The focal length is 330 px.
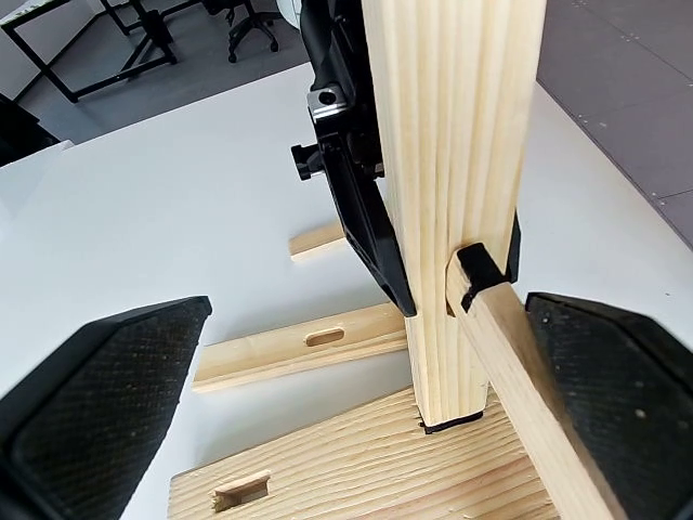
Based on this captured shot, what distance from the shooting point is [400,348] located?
24.6cm

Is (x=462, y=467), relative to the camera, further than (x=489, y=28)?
Yes

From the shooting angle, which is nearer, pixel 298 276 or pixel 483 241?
pixel 483 241

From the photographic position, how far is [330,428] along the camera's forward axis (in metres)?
0.209

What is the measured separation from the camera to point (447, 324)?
0.459ft

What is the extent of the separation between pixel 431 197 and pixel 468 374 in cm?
10.3

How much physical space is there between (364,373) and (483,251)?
16.3cm

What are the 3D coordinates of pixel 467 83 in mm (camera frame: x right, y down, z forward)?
(27, -49, 81)

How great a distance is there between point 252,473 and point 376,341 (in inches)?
4.55

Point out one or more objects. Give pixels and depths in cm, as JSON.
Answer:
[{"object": "crossbar", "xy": [520, 368], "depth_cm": 9.2}]

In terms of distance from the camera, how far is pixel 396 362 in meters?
0.246

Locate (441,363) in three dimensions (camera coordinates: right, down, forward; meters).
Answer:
(0.040, 0.039, 0.157)

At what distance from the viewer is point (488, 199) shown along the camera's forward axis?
10.3 cm

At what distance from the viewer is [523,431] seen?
0.100 m

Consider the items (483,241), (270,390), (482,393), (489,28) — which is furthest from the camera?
(270,390)

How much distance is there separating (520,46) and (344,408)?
224mm

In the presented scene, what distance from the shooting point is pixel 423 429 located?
0.198 metres

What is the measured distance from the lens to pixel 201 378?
10.05 inches
